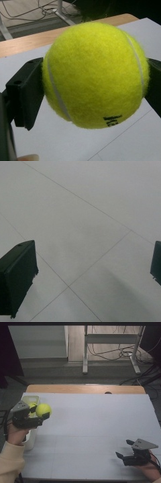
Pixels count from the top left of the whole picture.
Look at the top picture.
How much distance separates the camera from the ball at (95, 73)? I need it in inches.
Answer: 3.0
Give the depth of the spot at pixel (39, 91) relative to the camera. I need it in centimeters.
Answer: 9.7
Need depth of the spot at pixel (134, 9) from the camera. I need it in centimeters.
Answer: 127.7
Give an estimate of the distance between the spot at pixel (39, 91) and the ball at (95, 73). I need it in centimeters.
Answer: 4.3
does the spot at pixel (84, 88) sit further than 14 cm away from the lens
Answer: no
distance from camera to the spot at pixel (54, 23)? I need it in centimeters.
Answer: 192.9
